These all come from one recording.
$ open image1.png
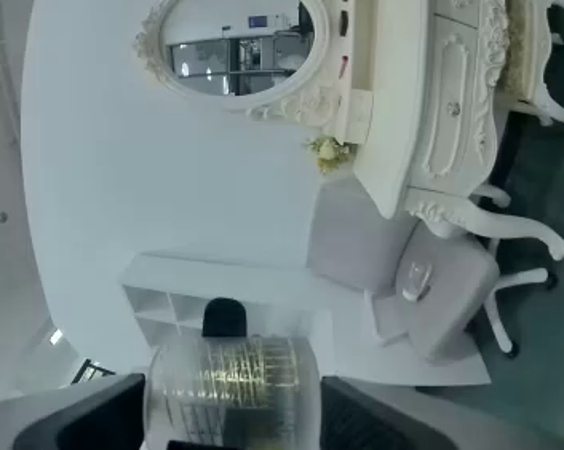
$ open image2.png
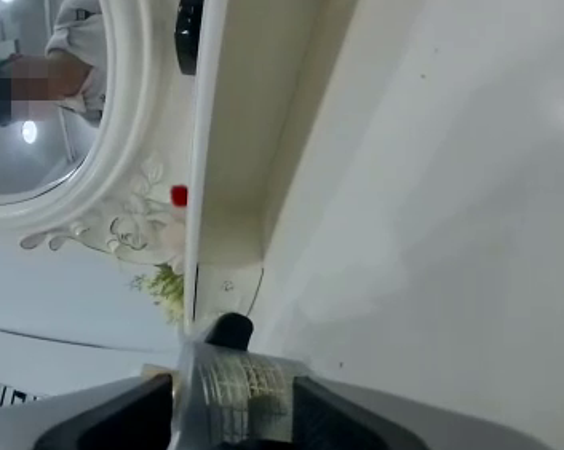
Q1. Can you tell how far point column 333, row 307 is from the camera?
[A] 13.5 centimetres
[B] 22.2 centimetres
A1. A

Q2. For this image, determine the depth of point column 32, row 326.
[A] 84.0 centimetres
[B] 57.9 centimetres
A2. B

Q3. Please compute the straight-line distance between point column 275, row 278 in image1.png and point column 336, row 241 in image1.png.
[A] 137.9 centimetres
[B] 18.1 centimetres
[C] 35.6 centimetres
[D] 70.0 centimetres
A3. C

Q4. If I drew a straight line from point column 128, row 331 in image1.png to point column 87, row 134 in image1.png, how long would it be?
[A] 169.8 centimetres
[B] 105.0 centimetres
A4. A

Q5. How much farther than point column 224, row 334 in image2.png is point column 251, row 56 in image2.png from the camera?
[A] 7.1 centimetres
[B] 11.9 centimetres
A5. A

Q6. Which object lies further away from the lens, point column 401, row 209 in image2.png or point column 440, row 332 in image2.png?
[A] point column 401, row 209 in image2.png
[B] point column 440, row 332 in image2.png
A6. A

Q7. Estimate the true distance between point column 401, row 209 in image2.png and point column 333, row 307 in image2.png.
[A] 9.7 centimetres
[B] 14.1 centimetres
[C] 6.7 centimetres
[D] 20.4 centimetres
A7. C

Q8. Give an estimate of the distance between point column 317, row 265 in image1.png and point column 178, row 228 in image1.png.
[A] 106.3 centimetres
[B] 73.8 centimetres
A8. B

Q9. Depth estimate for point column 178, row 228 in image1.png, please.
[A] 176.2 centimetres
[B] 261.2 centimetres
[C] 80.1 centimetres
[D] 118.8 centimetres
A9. D

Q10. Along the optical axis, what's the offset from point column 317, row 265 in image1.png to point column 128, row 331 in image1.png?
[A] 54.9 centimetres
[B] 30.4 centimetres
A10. A

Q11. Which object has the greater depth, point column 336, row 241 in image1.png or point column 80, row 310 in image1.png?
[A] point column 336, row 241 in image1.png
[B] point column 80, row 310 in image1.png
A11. B

